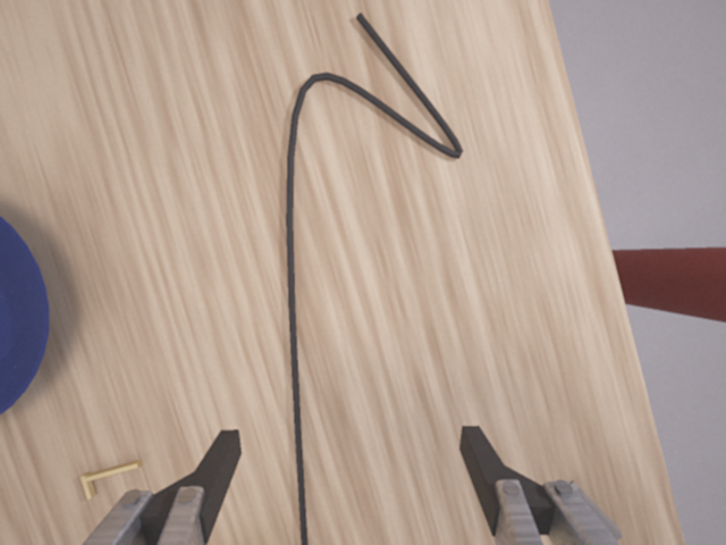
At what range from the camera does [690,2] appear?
2.782 feet

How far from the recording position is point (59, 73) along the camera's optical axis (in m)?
0.227

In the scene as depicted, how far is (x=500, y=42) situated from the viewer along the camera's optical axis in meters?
0.226

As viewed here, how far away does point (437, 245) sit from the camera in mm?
232

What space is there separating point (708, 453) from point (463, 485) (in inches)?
44.08

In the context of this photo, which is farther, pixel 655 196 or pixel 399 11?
pixel 655 196

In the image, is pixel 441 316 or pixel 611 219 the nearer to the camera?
pixel 441 316

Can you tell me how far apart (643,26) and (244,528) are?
1.268 meters

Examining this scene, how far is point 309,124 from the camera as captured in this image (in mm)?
228

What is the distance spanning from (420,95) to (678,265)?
0.425 meters

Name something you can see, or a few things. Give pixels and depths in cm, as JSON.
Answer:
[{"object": "hex key", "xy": [106, 472], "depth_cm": 23.5}]

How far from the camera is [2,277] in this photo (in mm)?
229

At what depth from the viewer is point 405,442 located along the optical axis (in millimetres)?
239

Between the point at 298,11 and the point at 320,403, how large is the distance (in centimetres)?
26.3

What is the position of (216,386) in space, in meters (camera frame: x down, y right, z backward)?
(0.079, -0.102, -0.237)

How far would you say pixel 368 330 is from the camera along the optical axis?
235 millimetres

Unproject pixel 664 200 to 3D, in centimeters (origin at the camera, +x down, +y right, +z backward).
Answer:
(-18.3, 76.7, -87.1)
